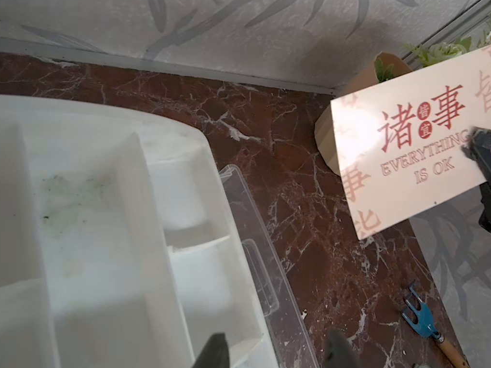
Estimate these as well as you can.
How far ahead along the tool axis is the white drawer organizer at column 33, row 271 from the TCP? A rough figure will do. 3 cm ahead.
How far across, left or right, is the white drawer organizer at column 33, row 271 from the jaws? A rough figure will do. 9 cm to the left.
